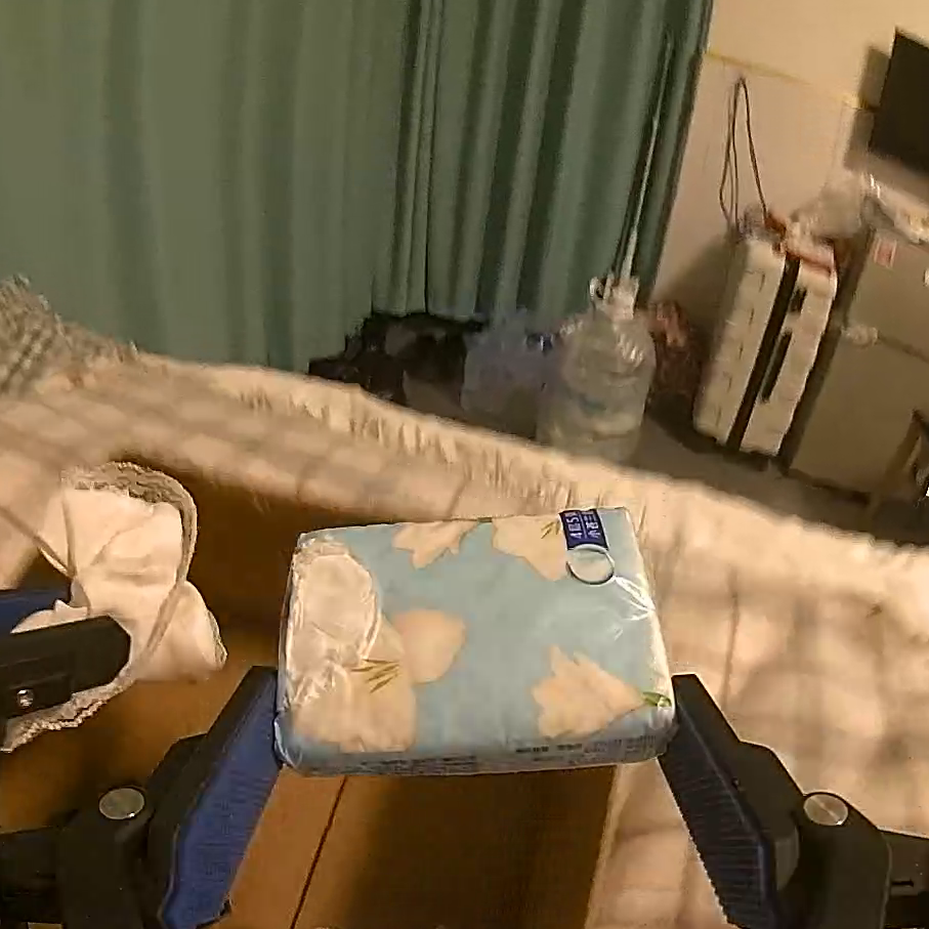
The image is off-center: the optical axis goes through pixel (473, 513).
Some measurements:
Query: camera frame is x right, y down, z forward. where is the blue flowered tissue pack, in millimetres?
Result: (0, 22, 113)
